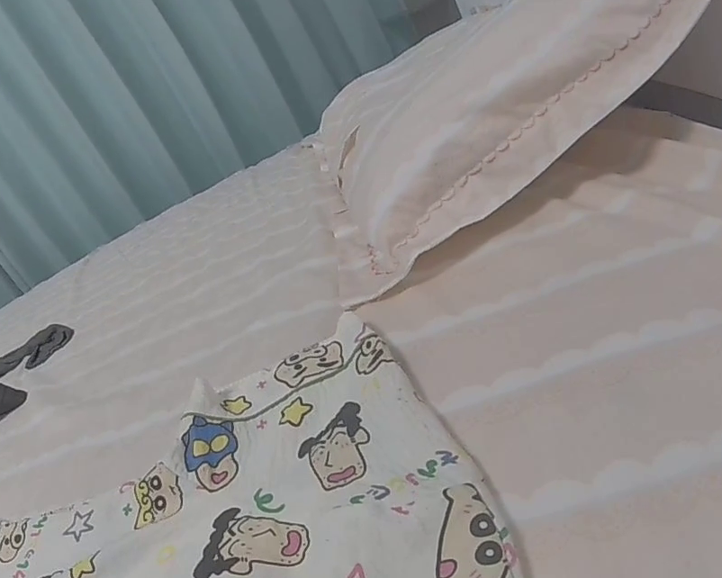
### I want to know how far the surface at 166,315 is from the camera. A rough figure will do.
53 centimetres

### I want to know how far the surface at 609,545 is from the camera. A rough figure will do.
17 centimetres

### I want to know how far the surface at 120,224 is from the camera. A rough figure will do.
151 centimetres

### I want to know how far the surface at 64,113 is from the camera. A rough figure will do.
132 centimetres

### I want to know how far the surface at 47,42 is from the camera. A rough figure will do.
122 centimetres

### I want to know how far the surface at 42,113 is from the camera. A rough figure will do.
131 centimetres

